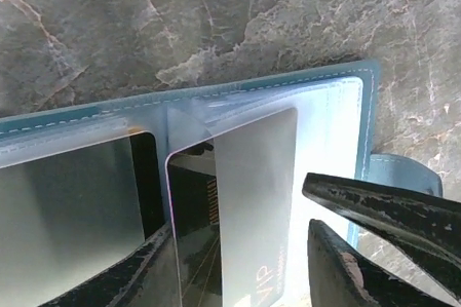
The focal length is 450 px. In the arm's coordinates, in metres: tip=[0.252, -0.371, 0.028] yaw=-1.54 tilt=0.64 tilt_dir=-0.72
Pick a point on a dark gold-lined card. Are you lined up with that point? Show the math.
Dark gold-lined card: at (193, 236)
Spot straight below the gripper: (243, 230)
Error right in the picture: about -0.019 m
Error up in the picture: about 0.005 m
Picture right, in the arm's axes = (cos(yaw), sin(yaw)) = (cos(-1.54), sin(-1.54)) = (0.031, -1.000)
Picture up, in the arm's axes = (-sin(yaw), cos(yaw)) = (1.000, 0.031)
Move = error right * picture right + error up * picture up = -0.019 * (0.031, -1.000) + 0.005 * (1.000, 0.031) = (0.004, 0.019) m
Goal = tip + move = (0.252, -0.371) + (0.004, 0.019) = (0.256, -0.352) m
Length of the move = sqrt(0.004^2 + 0.019^2) = 0.019 m
Lined up (within 0.02 m)? 0.019 < 0.02, so yes
